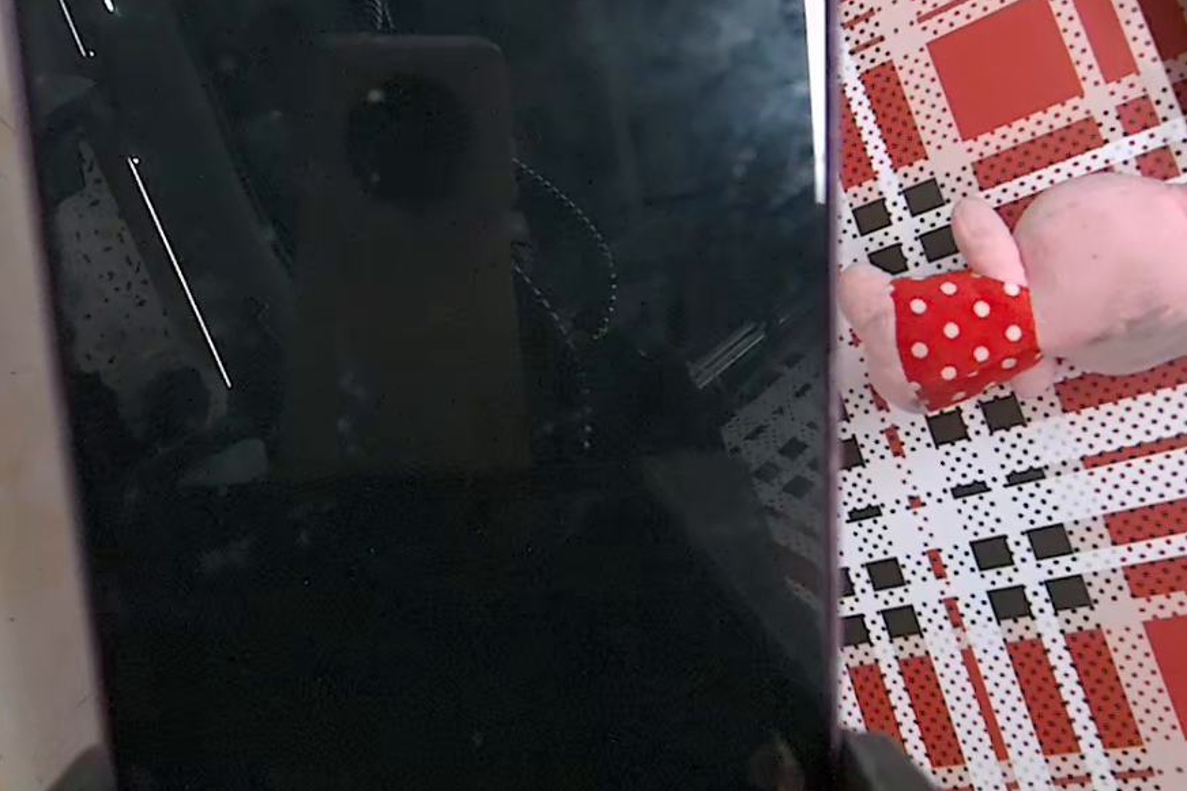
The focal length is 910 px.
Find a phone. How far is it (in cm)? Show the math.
Position in the image: (426, 19)
Edges: (70, 444), (829, 442)
Span in the image = sqrt((829 - 70)^2 + (444 - 442)^2) = 759 px
True span ≈ 7.1 cm
Depth = focal length * true span / span in the image = 910 * 7.1 / 759 = 8.5 cm
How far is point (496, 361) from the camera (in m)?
0.09
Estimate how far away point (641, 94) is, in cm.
8.2
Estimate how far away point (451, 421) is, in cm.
8.5
